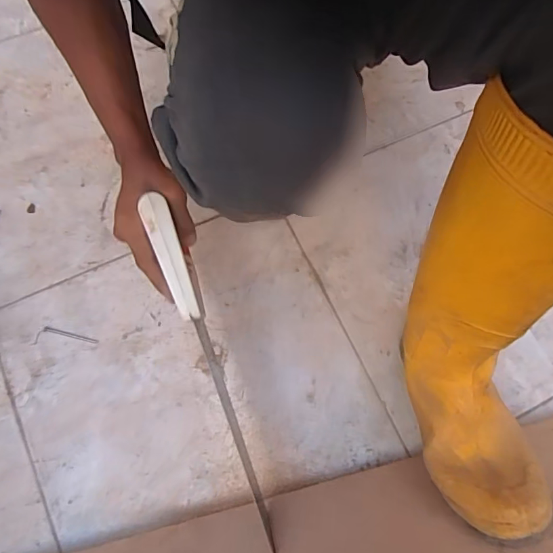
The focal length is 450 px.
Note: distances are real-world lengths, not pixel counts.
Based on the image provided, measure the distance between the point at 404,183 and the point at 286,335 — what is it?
0.281m

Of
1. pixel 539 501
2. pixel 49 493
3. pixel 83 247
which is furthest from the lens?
pixel 83 247

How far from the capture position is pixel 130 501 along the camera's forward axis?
1.682ft

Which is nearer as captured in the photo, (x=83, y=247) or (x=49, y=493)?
(x=49, y=493)

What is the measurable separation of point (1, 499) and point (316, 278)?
451mm

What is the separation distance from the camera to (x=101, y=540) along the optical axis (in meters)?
0.502

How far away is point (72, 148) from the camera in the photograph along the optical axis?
63.9 centimetres

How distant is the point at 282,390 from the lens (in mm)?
556

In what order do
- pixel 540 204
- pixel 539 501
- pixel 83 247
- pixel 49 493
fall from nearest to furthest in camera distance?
pixel 540 204 < pixel 539 501 < pixel 49 493 < pixel 83 247

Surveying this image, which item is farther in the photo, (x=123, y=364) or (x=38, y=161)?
(x=38, y=161)

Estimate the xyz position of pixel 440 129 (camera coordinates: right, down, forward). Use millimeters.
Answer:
(244, -218, 671)

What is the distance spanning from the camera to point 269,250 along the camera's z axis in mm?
604

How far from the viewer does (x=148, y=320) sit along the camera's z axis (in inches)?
22.57

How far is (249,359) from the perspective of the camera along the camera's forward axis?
0.568 metres

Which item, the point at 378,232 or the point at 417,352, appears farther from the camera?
the point at 378,232

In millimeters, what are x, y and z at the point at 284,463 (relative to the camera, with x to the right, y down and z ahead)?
(10, 220, 530)

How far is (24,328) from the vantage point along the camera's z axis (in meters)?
0.562

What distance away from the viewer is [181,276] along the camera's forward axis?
42.4 centimetres

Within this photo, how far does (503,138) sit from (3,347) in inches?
22.68

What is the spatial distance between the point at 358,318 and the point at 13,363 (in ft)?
1.419

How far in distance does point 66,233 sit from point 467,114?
596 mm

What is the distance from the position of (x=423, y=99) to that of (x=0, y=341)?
0.677 m

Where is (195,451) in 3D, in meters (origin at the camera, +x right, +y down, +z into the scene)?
(-0.095, 0.206, 0.532)
